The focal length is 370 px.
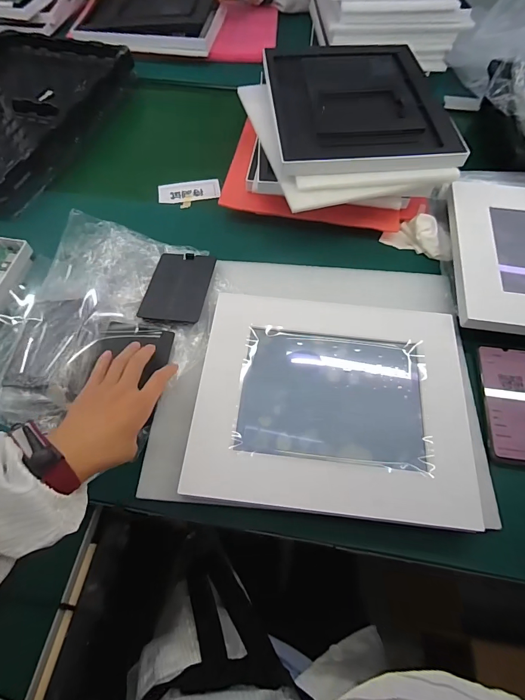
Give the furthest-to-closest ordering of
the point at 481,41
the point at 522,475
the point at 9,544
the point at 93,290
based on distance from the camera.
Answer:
the point at 481,41
the point at 93,290
the point at 522,475
the point at 9,544

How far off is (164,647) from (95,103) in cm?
89.6

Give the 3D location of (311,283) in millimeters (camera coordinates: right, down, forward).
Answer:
(82, -111, 610)

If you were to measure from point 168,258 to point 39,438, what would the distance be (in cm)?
31.6

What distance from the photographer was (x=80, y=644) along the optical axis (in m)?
0.600

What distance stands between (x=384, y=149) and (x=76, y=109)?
548 millimetres

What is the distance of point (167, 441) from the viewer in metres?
0.400

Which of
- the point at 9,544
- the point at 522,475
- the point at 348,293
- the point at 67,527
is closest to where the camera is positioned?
the point at 9,544

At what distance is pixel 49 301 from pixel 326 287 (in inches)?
15.93

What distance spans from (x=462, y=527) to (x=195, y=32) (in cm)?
105.2

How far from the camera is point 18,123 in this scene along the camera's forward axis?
2.227 ft

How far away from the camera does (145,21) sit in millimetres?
809

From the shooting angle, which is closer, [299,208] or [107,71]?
[299,208]

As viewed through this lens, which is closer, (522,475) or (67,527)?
(67,527)

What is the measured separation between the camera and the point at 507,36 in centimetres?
66.1

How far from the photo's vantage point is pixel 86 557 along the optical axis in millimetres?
419

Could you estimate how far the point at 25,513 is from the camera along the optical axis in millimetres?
257

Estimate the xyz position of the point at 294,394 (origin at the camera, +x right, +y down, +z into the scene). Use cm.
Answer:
(3.7, 5.1, 42.2)

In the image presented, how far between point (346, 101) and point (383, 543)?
1.954 ft

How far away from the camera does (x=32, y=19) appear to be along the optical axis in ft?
2.753

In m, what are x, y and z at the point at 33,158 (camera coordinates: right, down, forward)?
(-0.375, -0.312, 0.599)

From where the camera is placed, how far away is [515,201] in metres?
0.522

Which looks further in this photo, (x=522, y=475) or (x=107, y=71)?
(x=107, y=71)
